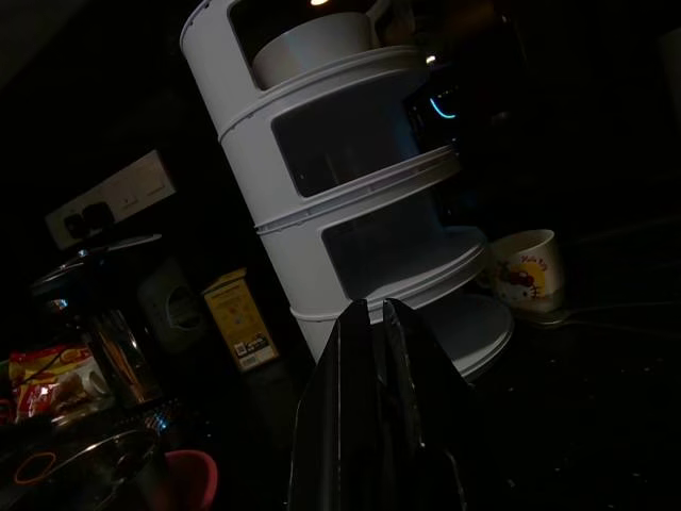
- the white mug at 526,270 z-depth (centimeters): 48.3
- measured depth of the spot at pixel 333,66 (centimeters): 37.4
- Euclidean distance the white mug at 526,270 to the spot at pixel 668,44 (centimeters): 24.7
